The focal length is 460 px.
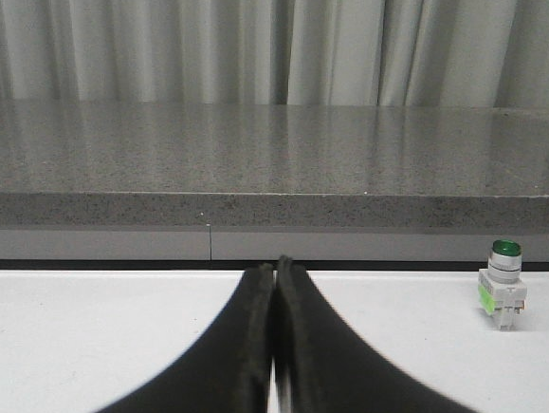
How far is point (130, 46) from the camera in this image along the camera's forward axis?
3.466 ft

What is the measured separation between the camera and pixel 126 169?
23.09 inches

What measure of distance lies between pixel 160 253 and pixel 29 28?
2.592 ft

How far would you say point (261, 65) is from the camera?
3.502 ft

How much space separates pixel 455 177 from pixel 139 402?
0.561 m

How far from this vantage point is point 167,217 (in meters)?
0.519

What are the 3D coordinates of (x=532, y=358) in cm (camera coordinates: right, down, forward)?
(22.2, 13.0, 40.8)

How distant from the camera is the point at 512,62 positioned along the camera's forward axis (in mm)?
1112

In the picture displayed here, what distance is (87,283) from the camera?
1.695 ft

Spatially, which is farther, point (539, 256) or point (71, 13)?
point (71, 13)

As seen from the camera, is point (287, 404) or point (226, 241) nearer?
point (287, 404)

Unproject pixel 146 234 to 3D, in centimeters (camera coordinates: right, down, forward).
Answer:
(-14.7, 3.3, 53.8)

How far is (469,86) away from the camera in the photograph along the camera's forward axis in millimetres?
1129

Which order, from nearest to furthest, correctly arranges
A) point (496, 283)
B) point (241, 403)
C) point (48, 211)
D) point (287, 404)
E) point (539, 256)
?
point (241, 403)
point (287, 404)
point (496, 283)
point (48, 211)
point (539, 256)

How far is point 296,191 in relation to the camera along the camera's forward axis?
20.35 inches

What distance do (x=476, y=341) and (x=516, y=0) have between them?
91.1 cm

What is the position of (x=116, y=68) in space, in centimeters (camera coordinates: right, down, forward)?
(-37.5, -32.6, 109.5)

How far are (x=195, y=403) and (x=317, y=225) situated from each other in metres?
0.463

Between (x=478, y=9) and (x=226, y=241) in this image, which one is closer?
(x=226, y=241)

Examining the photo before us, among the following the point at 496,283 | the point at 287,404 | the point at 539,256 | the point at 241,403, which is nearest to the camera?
the point at 241,403

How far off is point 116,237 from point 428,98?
86.3 centimetres

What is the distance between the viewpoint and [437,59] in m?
1.096

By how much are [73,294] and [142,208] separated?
11.4cm
